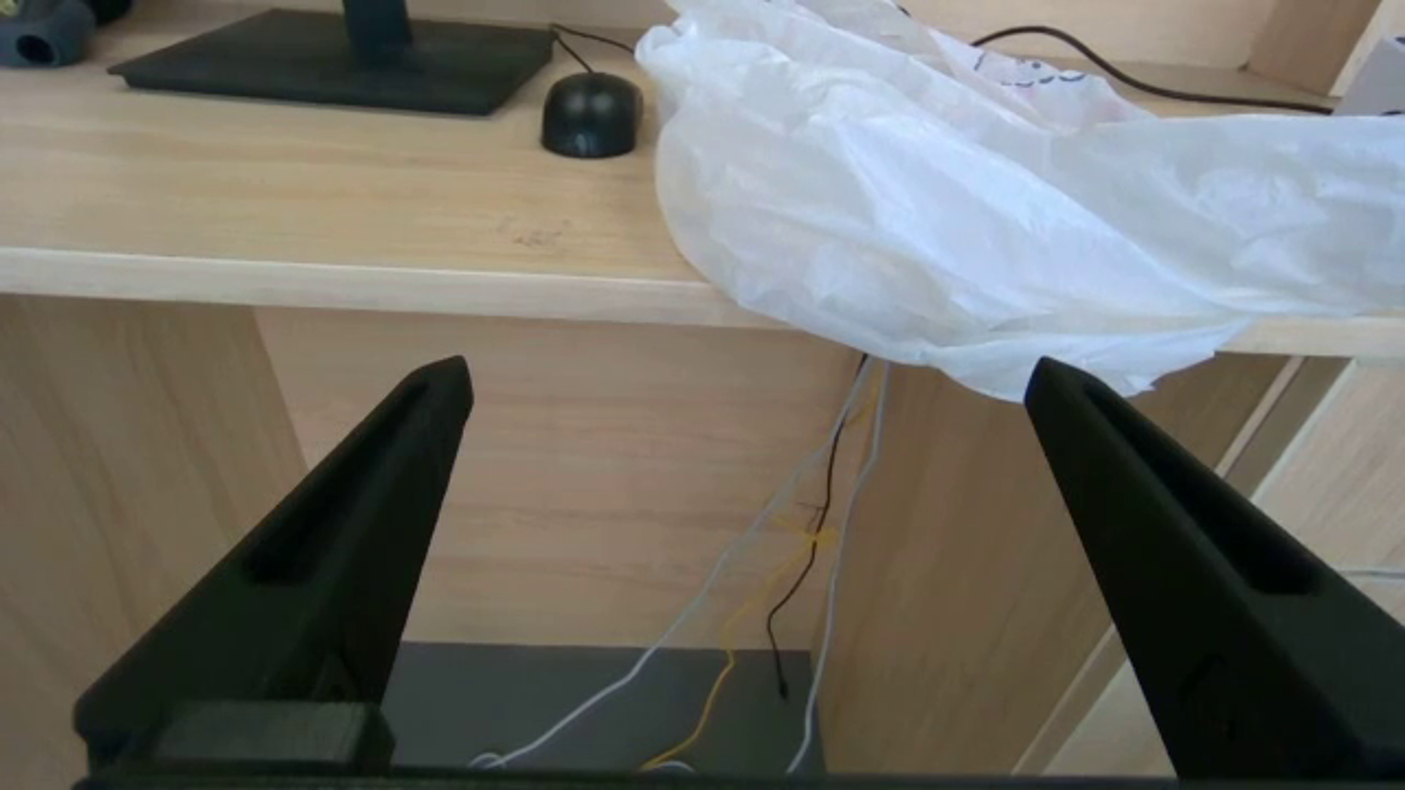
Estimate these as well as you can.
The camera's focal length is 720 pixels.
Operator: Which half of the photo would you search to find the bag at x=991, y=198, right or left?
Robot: Right
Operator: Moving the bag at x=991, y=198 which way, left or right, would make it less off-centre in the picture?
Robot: Left
